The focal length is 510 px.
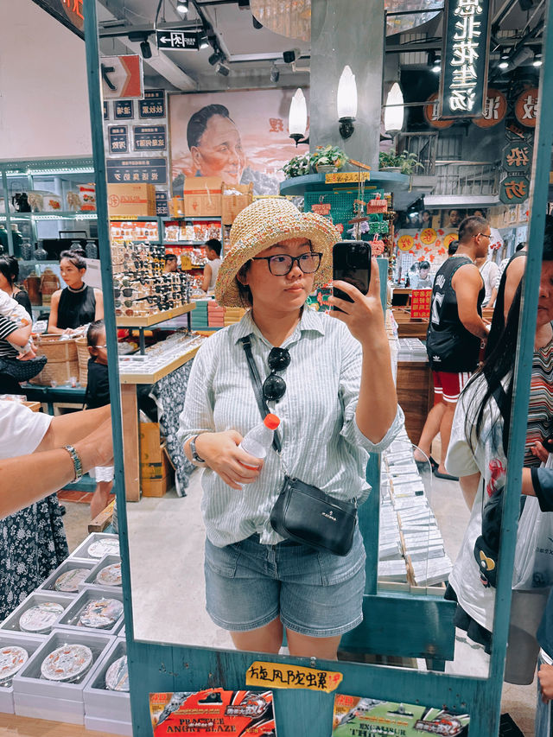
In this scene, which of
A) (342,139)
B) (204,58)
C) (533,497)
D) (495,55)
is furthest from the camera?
(204,58)

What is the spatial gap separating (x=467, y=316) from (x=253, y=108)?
938mm

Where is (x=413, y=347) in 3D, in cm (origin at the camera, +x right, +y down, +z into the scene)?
(30, -5, 113)

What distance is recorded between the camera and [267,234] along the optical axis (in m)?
0.98

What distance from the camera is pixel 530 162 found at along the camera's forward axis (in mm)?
883

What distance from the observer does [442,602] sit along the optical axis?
1211mm

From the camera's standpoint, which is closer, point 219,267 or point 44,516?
point 219,267

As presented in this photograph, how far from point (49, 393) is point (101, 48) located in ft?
10.0

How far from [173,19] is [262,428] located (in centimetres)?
101

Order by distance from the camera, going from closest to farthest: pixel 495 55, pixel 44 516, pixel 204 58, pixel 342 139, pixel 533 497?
pixel 495 55, pixel 342 139, pixel 533 497, pixel 204 58, pixel 44 516

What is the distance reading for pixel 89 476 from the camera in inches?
152

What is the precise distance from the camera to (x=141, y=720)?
48.3 inches

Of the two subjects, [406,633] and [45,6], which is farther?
[45,6]

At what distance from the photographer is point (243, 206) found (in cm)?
120

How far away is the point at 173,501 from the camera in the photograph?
1.17m

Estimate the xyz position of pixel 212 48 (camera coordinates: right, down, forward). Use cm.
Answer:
(-21, -103, 164)

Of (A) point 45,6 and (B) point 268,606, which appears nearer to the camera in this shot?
(B) point 268,606

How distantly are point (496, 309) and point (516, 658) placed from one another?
1.20 meters

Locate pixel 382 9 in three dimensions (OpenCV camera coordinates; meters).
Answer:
(0.22, -0.76, 1.08)

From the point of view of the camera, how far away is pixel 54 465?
110cm

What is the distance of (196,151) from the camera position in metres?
2.24

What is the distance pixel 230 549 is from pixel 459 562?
0.50 meters

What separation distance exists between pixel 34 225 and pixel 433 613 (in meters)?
5.19
